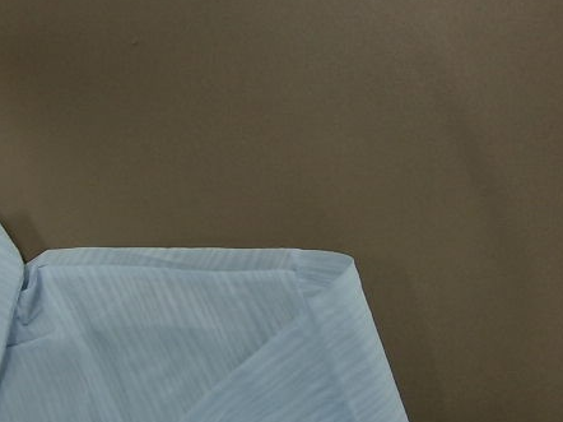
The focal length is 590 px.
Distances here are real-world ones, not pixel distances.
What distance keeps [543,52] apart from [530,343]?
0.14 meters

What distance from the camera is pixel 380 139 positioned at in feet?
0.98

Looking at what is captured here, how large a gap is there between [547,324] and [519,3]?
0.15m

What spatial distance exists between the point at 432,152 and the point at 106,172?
176mm

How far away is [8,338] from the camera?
0.33 meters

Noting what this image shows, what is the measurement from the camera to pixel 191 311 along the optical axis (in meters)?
0.31

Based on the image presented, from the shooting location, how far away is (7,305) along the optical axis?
12.82 inches

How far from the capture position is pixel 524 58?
0.950 ft

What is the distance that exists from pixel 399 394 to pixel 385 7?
7.60 inches

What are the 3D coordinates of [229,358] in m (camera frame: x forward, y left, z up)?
(0.307, 0.027, -0.077)

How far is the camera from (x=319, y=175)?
1.000 ft

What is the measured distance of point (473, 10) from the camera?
295 millimetres

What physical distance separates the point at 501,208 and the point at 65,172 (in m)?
0.23

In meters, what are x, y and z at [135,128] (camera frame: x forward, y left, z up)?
(0.325, 0.081, 0.046)

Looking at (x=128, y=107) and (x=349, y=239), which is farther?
(x=128, y=107)

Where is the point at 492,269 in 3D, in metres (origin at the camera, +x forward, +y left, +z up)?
(0.287, -0.100, -0.028)

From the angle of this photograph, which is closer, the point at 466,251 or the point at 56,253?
the point at 466,251

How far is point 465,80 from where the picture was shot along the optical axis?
29.4 cm

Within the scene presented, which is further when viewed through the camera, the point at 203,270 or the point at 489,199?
the point at 203,270

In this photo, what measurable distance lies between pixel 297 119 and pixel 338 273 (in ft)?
0.27

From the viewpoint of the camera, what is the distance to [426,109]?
0.30m
